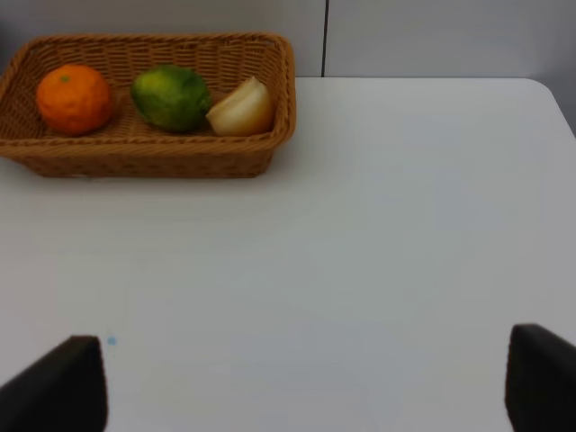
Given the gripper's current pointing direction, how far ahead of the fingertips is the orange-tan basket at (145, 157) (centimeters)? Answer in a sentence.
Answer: That'd be 39.1 cm.
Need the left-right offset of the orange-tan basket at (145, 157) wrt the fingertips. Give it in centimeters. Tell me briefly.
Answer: From here, 13.5 cm left.
